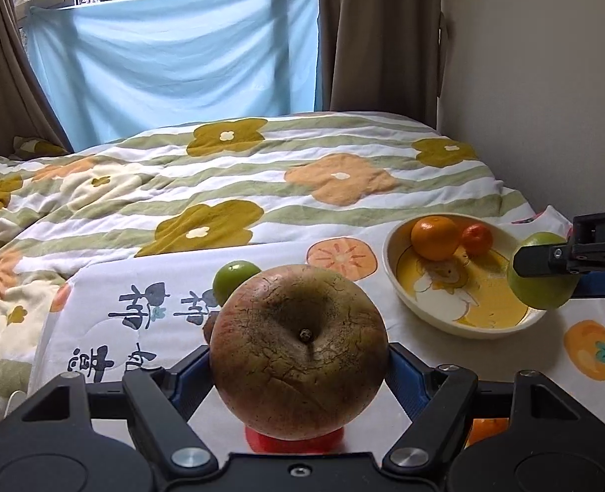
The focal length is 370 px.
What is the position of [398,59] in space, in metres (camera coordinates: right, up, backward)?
(0.417, 0.816, -1.433)

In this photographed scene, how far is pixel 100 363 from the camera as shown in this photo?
316 mm

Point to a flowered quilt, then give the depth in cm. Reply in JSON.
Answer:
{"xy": [218, 186], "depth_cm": 96.0}

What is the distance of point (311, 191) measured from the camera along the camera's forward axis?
925 mm

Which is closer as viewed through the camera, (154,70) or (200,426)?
(200,426)

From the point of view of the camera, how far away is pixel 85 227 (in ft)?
2.801

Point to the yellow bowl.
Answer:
(394, 265)

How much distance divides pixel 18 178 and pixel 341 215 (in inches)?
43.93

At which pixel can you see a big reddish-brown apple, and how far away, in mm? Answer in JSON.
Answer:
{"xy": [300, 352], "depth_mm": 119}

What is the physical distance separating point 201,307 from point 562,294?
0.333 metres

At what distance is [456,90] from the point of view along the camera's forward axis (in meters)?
1.345

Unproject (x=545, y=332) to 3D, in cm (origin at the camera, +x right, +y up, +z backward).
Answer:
(26.7, -9.1, -33.5)

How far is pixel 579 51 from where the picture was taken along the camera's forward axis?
69.5 cm

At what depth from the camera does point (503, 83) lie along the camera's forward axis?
3.481ft

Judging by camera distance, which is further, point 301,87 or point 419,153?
point 301,87

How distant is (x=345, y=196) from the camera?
2.982ft

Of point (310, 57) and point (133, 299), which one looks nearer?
point (133, 299)

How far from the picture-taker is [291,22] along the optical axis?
142.2 centimetres

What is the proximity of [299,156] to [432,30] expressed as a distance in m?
0.871

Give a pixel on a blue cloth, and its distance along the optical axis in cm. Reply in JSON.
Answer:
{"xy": [173, 57], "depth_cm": 139.6}

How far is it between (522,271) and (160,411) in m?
0.195
